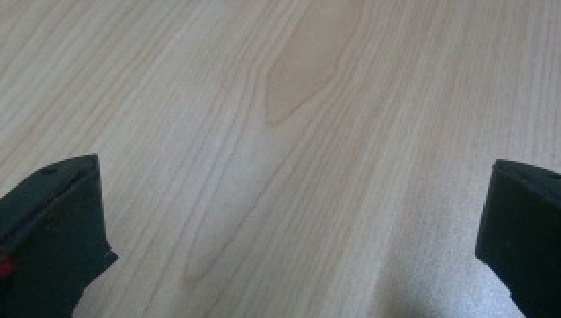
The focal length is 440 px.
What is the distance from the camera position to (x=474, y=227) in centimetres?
12.7

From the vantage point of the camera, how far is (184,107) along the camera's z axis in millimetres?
154

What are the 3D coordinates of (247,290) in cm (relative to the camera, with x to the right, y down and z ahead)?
(-0.9, 3.5, 11.7)

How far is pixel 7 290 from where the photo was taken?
6.1cm

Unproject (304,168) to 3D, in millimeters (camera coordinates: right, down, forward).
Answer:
(7, 3, 139)

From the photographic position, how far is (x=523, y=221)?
0.08 metres

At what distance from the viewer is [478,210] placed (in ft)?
0.43

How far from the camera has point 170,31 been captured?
177mm

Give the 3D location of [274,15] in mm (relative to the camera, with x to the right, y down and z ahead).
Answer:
(-3, -59, 182)

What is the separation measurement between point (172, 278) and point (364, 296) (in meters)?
0.05

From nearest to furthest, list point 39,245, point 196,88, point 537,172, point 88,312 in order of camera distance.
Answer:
1. point 39,245
2. point 537,172
3. point 88,312
4. point 196,88

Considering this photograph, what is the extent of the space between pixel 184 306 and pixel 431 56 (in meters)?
0.12

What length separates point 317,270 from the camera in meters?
0.12

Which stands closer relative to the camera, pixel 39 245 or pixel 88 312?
pixel 39 245

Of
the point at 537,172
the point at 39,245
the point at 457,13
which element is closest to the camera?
the point at 39,245

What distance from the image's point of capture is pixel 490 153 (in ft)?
0.46

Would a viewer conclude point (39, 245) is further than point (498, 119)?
No

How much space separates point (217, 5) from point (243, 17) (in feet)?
0.05

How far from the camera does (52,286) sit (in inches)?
2.83

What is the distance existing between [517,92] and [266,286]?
0.356 ft

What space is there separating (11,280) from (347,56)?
136mm
